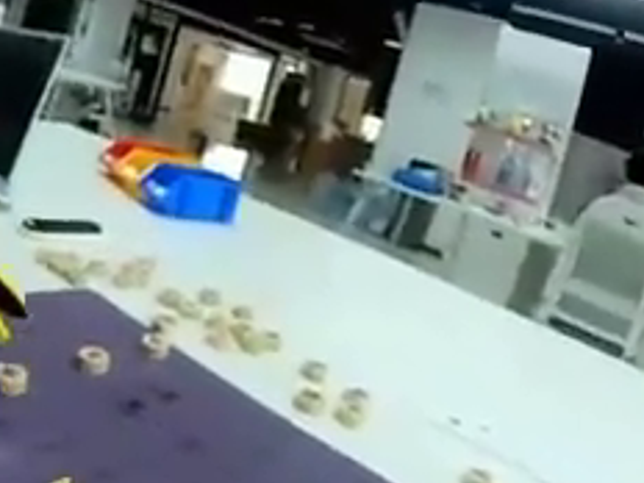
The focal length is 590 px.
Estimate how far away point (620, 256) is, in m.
2.27
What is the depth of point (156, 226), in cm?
94.5
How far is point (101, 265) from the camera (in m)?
0.69
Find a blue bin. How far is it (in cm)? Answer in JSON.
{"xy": [173, 190], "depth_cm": 103.4}
